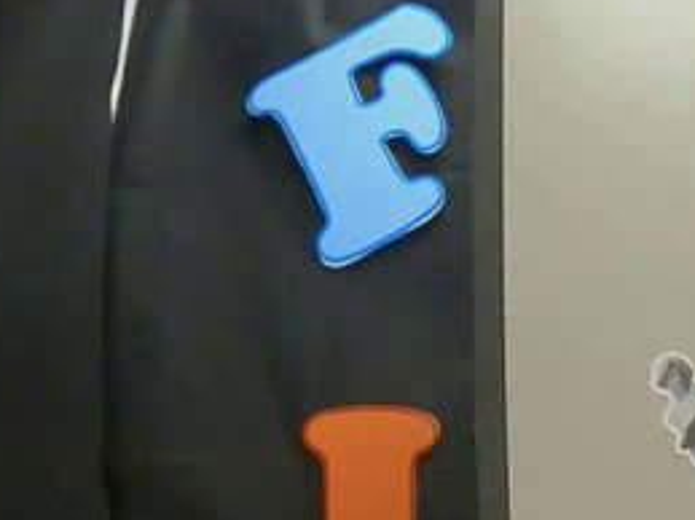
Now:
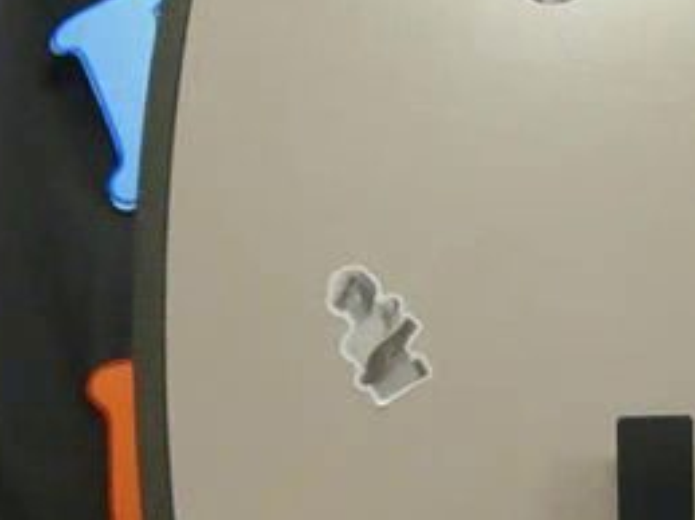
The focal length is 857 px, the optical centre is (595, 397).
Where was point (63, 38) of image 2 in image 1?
[258, 99]
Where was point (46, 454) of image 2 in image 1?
[257, 493]
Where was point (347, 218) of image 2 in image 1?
[662, 312]
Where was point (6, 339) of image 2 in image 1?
[221, 386]
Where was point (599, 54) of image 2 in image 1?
out of view
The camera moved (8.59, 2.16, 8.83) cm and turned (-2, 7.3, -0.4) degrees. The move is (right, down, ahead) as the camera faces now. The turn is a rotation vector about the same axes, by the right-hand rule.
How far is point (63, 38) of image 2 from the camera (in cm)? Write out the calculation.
In image 1: (258, 99)
Lens distortion: too large to triangulate
Estimated depth ≈ 74.5 cm
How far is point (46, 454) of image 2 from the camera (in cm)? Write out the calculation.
In image 1: (257, 493)
Lens distortion: too large to triangulate
Estimated depth ≈ 74.3 cm
